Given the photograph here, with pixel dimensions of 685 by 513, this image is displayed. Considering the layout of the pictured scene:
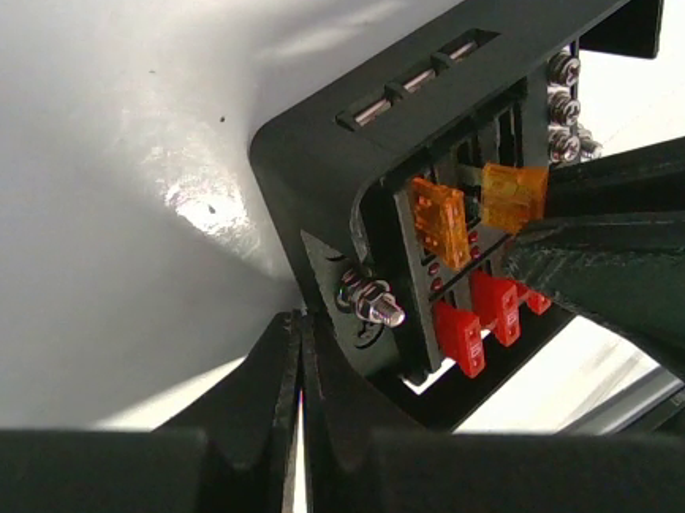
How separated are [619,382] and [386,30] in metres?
0.274

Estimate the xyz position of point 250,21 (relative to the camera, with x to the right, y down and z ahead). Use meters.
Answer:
(-0.017, -0.043, 0.112)

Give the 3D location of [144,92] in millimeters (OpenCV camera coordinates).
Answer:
(-35, -29, 106)

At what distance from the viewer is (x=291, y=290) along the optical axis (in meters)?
0.150

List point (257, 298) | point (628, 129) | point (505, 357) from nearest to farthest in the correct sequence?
1. point (257, 298)
2. point (505, 357)
3. point (628, 129)

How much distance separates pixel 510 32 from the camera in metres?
0.125

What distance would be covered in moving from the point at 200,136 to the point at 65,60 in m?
0.028

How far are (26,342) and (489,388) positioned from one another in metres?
0.115

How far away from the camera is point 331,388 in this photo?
0.096 m

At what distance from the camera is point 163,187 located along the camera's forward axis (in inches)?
4.57

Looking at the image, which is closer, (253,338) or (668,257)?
(668,257)

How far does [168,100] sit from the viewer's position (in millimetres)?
109

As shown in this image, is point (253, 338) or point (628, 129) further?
point (628, 129)

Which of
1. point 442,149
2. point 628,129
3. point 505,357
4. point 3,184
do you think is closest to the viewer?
point 3,184

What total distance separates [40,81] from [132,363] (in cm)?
6.2

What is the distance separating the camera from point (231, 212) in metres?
0.129

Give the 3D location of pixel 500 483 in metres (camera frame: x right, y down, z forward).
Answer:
(0.008, 0.012, 0.033)

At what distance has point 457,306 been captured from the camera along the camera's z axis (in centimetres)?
14.6

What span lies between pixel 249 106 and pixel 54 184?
0.129ft

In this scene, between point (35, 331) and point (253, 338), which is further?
point (253, 338)

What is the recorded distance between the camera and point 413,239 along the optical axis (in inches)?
4.87

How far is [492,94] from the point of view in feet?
0.366

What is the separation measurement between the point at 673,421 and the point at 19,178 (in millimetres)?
411
